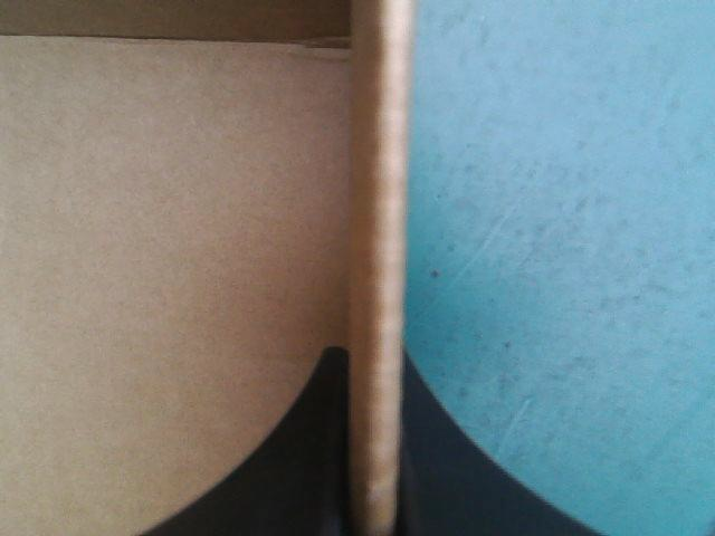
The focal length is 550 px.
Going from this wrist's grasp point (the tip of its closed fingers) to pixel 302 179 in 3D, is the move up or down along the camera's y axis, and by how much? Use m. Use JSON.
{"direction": "up", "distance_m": 0.050}

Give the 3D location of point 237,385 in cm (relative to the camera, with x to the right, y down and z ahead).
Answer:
(-3.6, 4.4, 16.9)

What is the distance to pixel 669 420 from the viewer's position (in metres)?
0.171

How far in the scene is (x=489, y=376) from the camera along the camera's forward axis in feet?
0.567

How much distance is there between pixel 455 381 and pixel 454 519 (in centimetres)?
11.4

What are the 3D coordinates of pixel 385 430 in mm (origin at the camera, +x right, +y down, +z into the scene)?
(4, 27, 81)

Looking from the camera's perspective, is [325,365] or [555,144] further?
[555,144]

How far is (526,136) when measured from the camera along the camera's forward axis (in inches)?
6.46

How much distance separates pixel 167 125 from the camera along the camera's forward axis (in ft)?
0.519

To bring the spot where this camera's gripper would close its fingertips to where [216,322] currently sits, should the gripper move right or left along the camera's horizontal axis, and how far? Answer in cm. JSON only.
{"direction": "left", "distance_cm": 4.4}

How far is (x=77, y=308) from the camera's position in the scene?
0.551 feet

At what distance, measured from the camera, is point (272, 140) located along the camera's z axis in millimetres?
158

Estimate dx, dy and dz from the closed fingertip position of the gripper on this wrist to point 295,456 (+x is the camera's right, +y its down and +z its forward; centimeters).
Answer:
(-1.0, -0.2, -4.5)

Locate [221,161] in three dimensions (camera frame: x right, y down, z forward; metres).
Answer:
(-0.039, -0.023, 0.159)

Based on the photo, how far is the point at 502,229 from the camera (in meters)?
0.168

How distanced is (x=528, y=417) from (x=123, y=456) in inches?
5.02

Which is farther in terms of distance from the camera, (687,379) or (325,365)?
(687,379)

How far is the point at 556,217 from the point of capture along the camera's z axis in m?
0.166

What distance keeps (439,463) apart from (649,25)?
5.64 inches

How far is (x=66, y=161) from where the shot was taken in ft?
0.530

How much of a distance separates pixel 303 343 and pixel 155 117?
0.078 meters

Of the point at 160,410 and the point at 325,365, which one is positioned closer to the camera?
the point at 325,365

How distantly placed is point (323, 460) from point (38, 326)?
132 mm

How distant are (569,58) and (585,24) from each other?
0.034ft

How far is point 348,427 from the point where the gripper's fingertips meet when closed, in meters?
0.035
